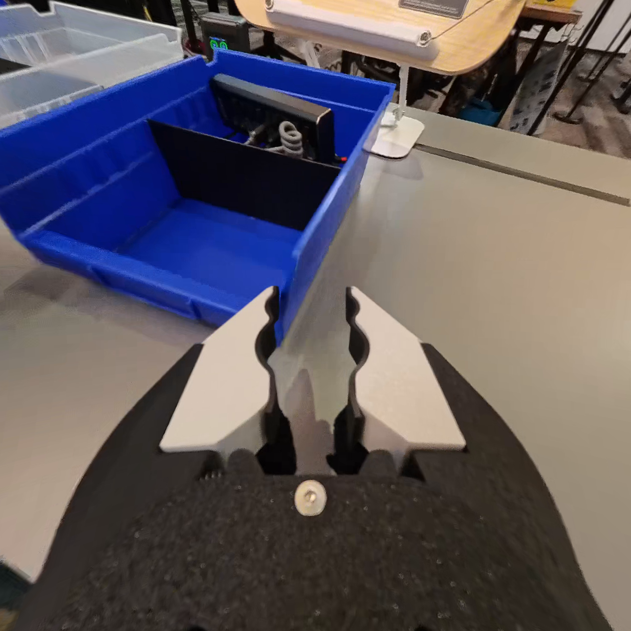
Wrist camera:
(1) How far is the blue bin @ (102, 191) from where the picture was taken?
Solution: about 0.228 metres
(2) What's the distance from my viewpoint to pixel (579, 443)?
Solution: about 0.184 metres
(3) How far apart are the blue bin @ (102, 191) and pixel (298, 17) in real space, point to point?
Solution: about 0.300 metres
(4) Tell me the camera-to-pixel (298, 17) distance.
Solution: about 0.308 metres
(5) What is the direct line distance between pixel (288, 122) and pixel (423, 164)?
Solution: about 0.241 metres
